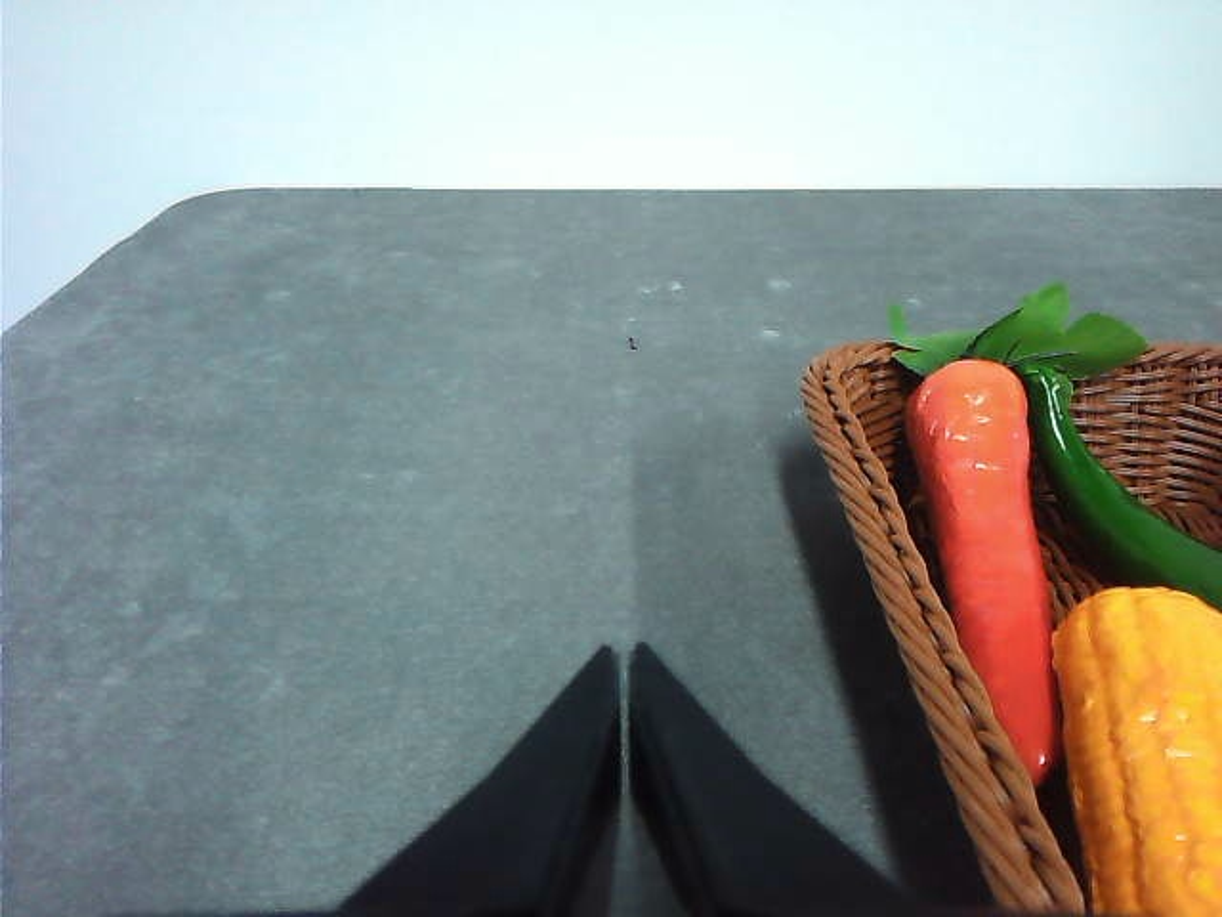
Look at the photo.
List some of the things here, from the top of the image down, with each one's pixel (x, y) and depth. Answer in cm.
brown wicker basket: [1156, 421]; 34.0 cm
red carrot: [967, 421]; 28.6 cm
green chili pepper: [1133, 543]; 28.4 cm
yellow corn cob: [1138, 669]; 20.8 cm

